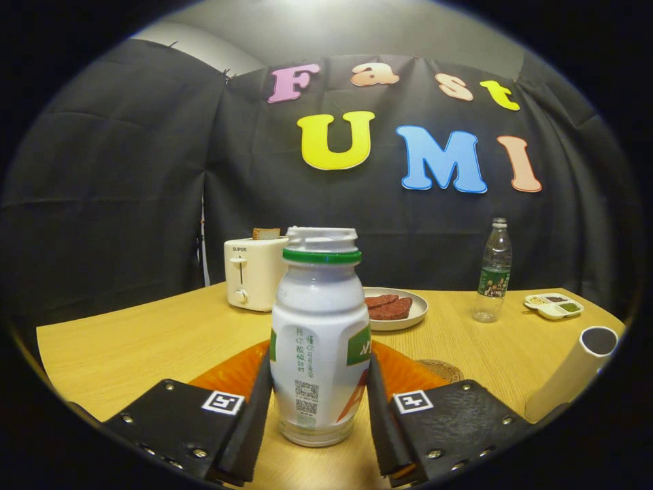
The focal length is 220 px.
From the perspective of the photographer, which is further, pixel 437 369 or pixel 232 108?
pixel 232 108

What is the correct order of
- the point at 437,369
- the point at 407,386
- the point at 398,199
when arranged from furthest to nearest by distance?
the point at 398,199 → the point at 437,369 → the point at 407,386

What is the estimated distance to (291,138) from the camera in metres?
0.803

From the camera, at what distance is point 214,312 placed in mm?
378

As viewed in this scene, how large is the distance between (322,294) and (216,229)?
0.861 m

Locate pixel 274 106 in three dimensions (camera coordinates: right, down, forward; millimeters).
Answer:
(-235, -739, 823)

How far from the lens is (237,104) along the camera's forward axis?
2.682 feet

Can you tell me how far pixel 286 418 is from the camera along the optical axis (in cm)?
9.7

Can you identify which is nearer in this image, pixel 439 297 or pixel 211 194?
pixel 439 297

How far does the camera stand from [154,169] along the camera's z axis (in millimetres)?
611

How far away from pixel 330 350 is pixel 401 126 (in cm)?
89.8

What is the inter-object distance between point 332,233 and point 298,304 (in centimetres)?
3.7

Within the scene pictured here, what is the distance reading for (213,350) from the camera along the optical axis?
23.3 cm

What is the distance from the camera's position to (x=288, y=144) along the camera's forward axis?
80.5 cm

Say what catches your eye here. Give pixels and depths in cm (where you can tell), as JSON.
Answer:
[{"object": "orange plate", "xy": [235, 373], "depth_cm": 8.6}, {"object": "cup", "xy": [575, 371]}, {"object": "coaster", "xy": [443, 371], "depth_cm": 18.3}, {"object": "bottle", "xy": [320, 340], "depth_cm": 8.6}, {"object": "table", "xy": [152, 340], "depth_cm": 22.0}]

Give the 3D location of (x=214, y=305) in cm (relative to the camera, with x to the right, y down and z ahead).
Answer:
(-24.4, 14.8, 42.6)

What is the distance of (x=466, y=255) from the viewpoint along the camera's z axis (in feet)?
2.166

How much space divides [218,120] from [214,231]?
61.6 cm
